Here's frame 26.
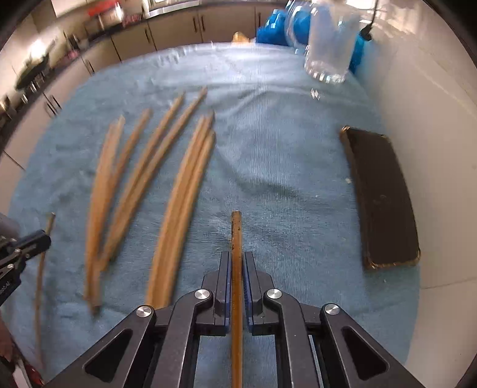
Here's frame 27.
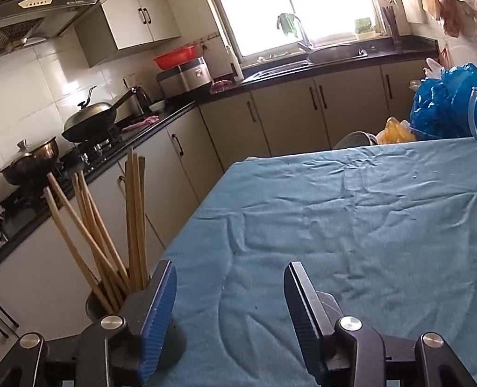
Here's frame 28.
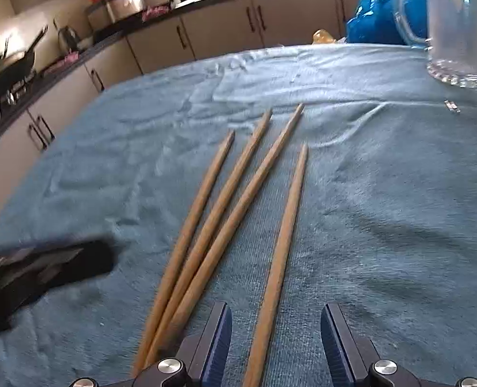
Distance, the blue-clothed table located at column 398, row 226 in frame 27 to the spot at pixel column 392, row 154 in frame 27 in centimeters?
22.5
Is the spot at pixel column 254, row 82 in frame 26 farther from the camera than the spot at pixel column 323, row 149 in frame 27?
No
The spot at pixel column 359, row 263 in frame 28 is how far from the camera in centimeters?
15.0
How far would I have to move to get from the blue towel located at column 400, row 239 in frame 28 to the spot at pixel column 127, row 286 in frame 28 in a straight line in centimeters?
17.6
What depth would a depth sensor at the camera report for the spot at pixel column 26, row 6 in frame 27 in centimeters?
74.8
